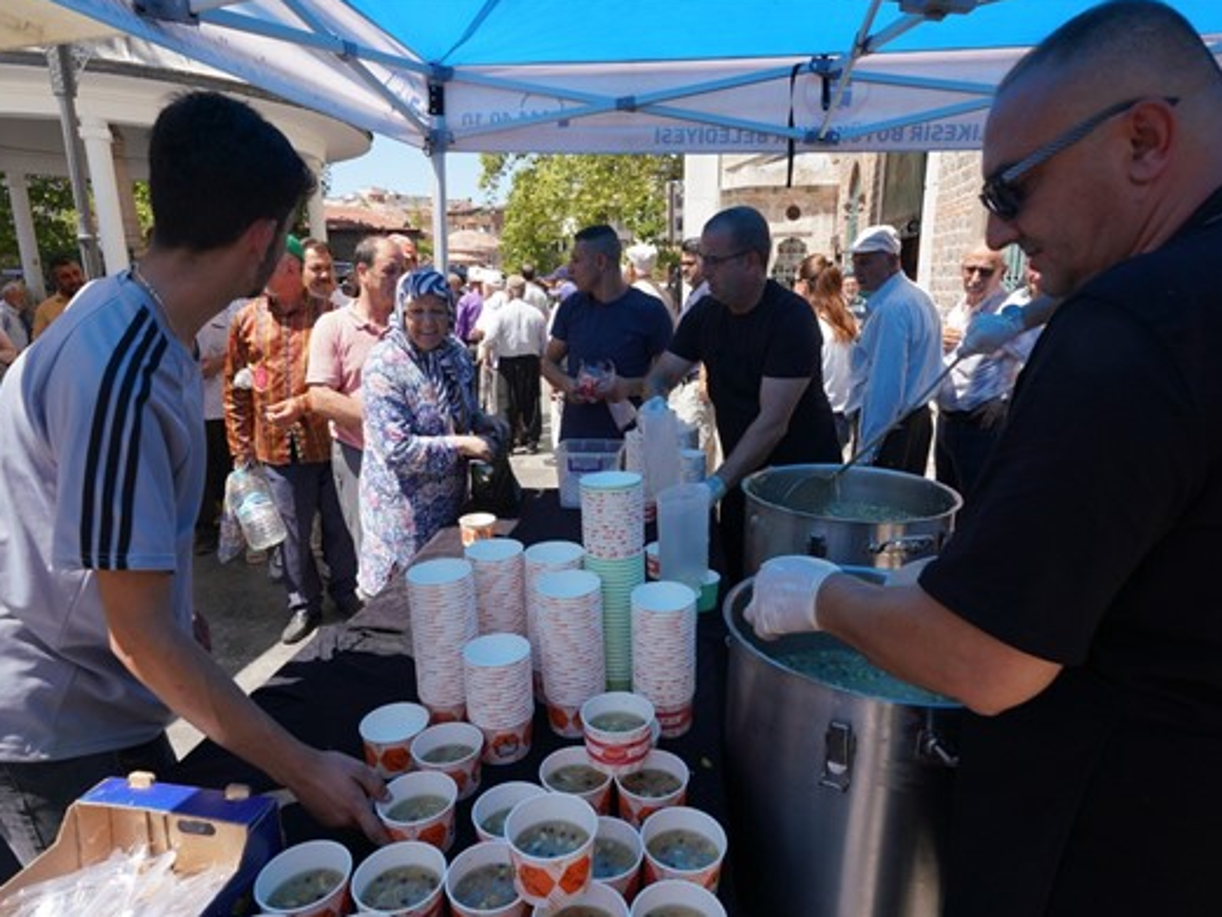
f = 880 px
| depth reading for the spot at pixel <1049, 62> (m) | 0.826 |
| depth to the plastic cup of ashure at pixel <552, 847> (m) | 0.816 |
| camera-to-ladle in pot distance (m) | 1.680 |
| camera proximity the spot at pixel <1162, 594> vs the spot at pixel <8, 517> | spot at pixel <1162, 594> |
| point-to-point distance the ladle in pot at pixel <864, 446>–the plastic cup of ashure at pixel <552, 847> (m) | 1.062 |
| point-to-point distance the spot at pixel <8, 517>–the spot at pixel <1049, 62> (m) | 1.170 |
